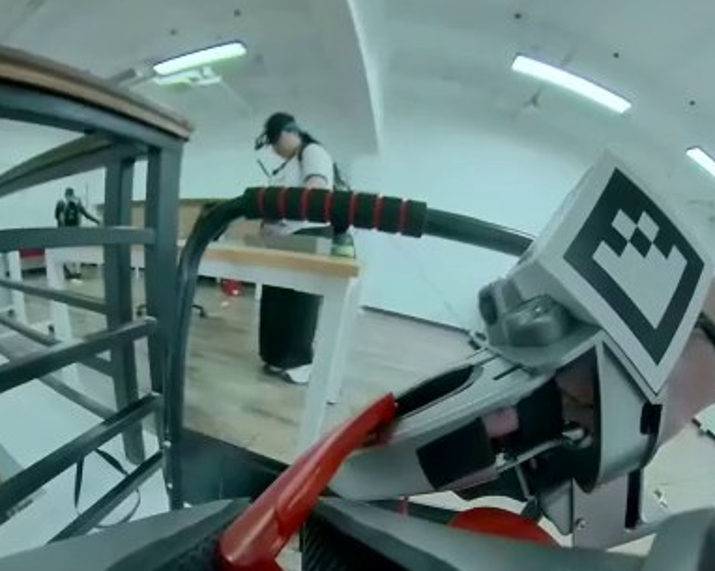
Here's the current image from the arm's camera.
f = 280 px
how far past the surface at (388,410) is the surface at (307,126), depth-wise
In m, please. No need to be exact. Format: JSON
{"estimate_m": 3.9}
Give an estimate of the distance between the surface at (429,135) and the person @ (289,328). In m, please. No need to be exact. Format: JSON
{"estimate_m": 3.5}
The person @ (289,328) is further than the surface at (384,227) by how much in m? No need to be exact. Format: JSON
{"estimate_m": 1.4}
depth check: the surface at (79,493) vs the surface at (429,135), which is farther
Format: JSON
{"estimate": "surface at (429,135)"}
Checking: how far is the surface at (321,120) from my camera right now in m? No need to be exact. Format: JSON
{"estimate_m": 4.0}
How far into the scene is the surface at (481,190), counting from the camera in m? No need to be exact. Format: JSON
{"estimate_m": 3.9}
